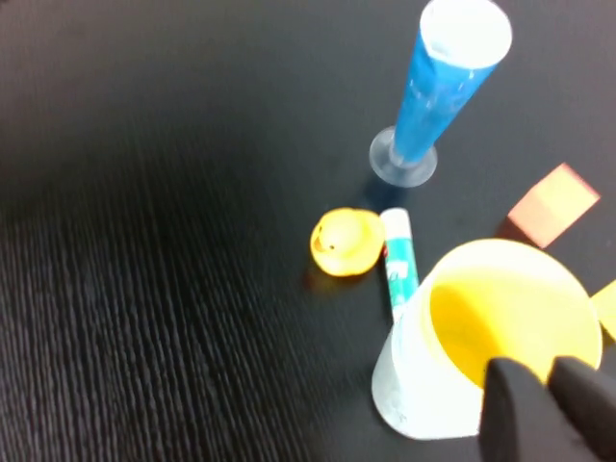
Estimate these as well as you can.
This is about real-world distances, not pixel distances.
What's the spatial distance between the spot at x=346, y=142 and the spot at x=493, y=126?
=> 13 centimetres.
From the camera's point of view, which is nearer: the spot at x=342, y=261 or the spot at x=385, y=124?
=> The spot at x=342, y=261.
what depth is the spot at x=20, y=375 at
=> 35 centimetres.
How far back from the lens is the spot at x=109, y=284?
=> 38 centimetres.
